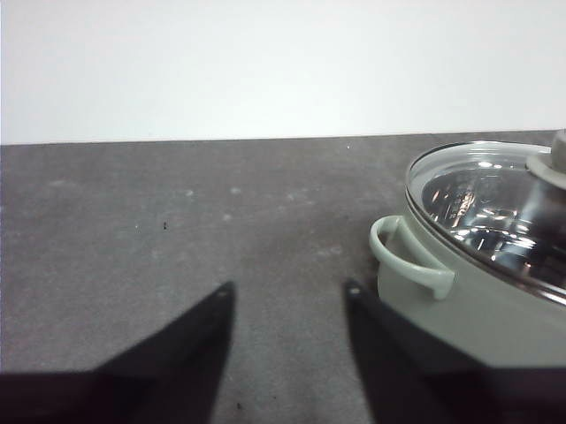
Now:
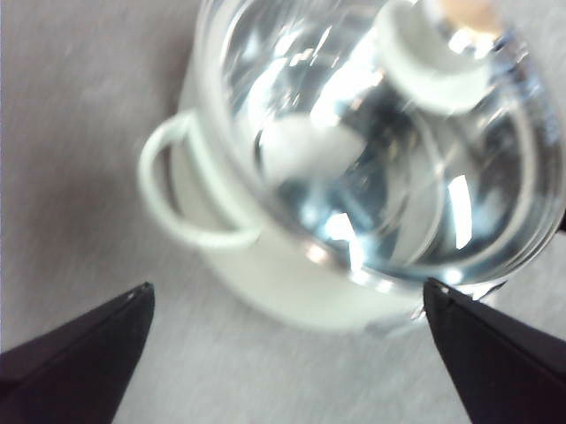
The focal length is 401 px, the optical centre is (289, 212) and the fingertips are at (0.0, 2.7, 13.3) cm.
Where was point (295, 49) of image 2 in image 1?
[475, 224]
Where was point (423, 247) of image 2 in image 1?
out of view
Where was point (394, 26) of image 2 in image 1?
[544, 164]
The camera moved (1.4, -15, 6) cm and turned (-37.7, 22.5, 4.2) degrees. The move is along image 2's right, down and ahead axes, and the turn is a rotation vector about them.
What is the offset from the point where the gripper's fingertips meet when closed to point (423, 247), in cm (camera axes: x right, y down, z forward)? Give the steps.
Match in image 1: out of view, so can't triangulate
Depth ≈ 30.5 cm
Right of the camera = (x − centre x) × depth ÷ focal length = (423 − 289) × 30.5 ÷ 401 = 10.2 cm
Down from the camera = (y − centre y) × depth ÷ focal length = (247 − 212) × 30.5 ÷ 401 = 2.7 cm
From the fingertips = (right, down, depth) − fingertips = (10.2, 2.7, 30.5) − (0.0, 2.7, 13.3) = (10.2, 0.0, 17.2) cm
Would the fingertips close on that exact spot? no
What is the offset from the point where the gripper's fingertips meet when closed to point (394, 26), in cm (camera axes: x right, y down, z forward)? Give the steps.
Match in image 1: (544, 164)
Lens distortion: small
With the camera's turn undone = (544, 164) rotated by (37.7, -22.5, -4.2) degrees = (390, -160)
Shift in y = -160 − 26 = -186 px
Pixels from centre = -160 − 212 = -372 px
Depth = (focal length × move down − pixels from centre × move ahead) ÷ shift = (401 × (-15) − (-372) × 6) ÷ (-186) = (-6015 − (-2232)) ÷ (-186) = -3783 ÷ (-186) = 20.3 cm
Right of the camera = (x − centre x) × depth ÷ focal length = (394 − 289) × 20.3 ÷ 401 = 5.3 cm
Down from the camera = (y − centre y) × depth ÷ focal length = (26 − 212) × 20.3 ÷ 401 = -9.4 cm
From the fingertips = (right, down, depth) − fingertips = (5.3, -9.4, 20.3) − (0.0, 2.7, 13.3) = (5.3, -12.1, 7.0) cm
Would the fingertips close on that exact spot? no
